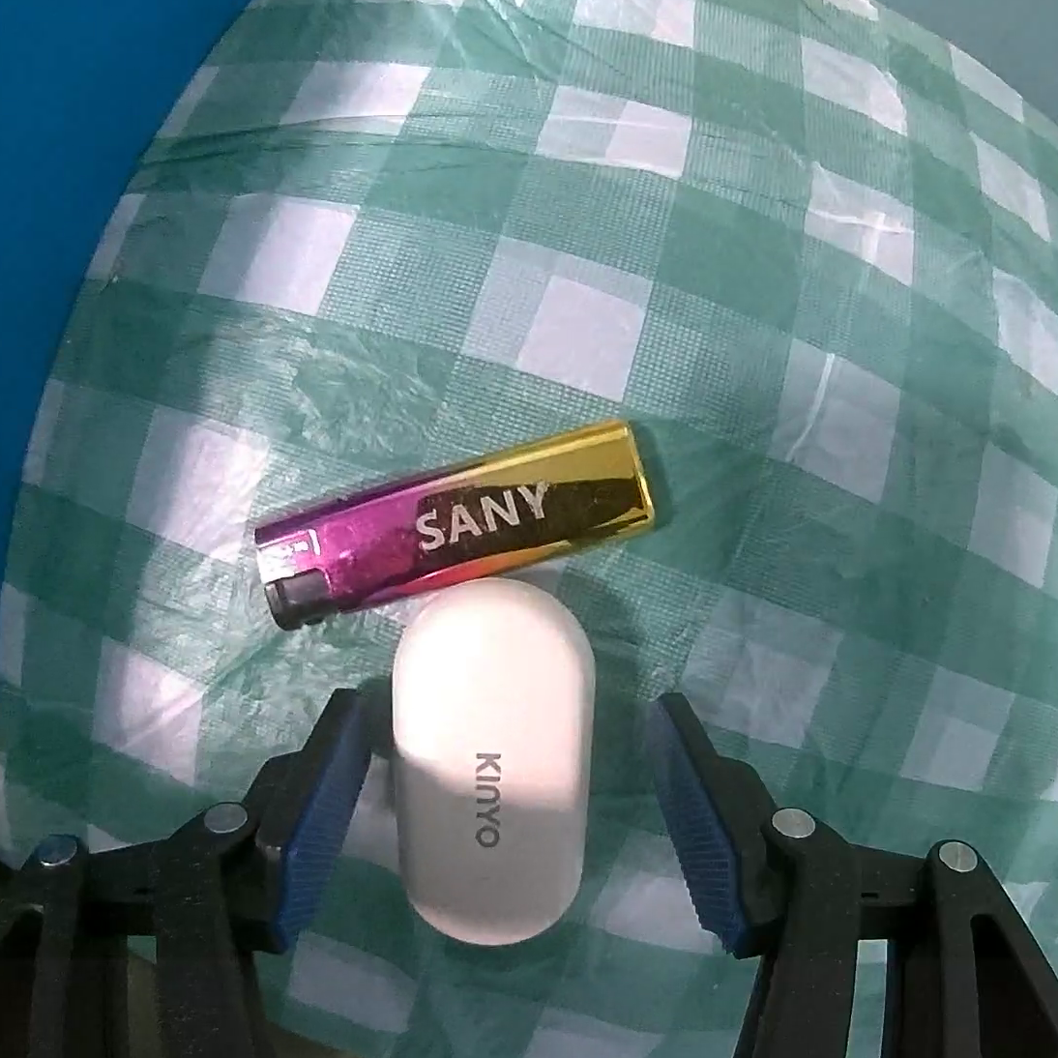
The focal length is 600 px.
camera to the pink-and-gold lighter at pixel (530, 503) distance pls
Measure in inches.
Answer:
4 inches.
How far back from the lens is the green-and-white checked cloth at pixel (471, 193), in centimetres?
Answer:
12 centimetres.
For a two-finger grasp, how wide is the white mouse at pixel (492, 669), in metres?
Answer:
0.03 metres.
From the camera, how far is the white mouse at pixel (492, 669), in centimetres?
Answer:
10 centimetres.
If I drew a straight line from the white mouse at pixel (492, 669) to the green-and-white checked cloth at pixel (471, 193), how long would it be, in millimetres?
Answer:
105 millimetres.
